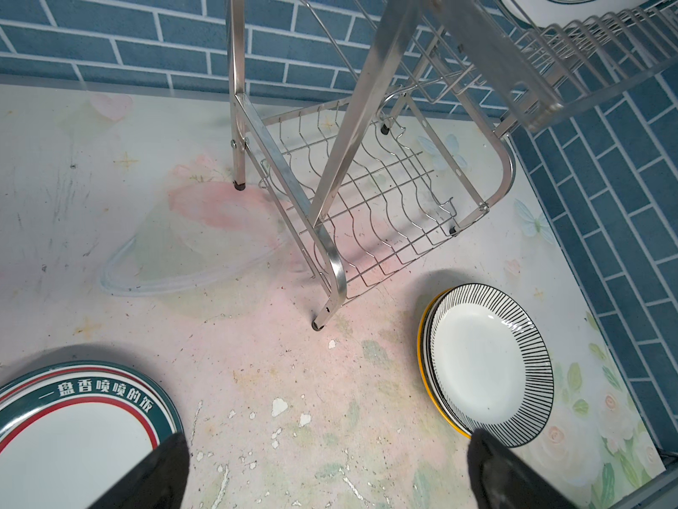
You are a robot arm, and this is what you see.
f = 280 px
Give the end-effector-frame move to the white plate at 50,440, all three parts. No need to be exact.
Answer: left by 26cm, down by 17cm and forward by 11cm
